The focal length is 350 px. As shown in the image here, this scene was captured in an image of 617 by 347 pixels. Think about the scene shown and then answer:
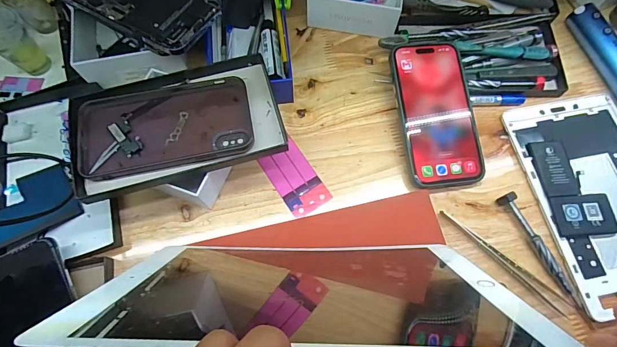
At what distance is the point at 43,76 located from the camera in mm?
378

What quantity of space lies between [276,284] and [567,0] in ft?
1.520

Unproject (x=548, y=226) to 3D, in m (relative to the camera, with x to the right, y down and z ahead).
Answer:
(0.226, 0.050, 0.331)

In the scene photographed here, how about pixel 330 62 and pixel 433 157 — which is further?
pixel 330 62

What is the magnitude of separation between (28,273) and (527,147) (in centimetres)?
62.5

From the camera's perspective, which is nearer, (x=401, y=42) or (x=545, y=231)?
(x=545, y=231)

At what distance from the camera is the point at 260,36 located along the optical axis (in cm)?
38.9

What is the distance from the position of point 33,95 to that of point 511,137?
1.650ft

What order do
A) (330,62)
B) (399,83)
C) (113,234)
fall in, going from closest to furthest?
1. (113,234)
2. (399,83)
3. (330,62)

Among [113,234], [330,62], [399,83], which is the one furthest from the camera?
[330,62]

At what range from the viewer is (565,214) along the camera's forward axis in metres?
0.329

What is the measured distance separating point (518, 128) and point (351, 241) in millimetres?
212

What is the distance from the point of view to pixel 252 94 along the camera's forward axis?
32.2 cm

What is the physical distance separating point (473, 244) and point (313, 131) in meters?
0.190

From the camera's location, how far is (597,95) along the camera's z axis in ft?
1.219

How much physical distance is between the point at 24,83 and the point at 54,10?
0.091 m

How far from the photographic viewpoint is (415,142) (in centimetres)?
34.1

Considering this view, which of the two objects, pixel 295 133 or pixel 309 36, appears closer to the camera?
pixel 295 133

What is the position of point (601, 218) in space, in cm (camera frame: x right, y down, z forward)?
(27.2, 4.2, 32.7)

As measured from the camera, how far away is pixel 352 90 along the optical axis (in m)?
0.383

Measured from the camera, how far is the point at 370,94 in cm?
38.1

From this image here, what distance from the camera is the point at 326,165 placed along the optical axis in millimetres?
355

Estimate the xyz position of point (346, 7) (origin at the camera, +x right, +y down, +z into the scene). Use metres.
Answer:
(0.041, -0.180, 0.379)
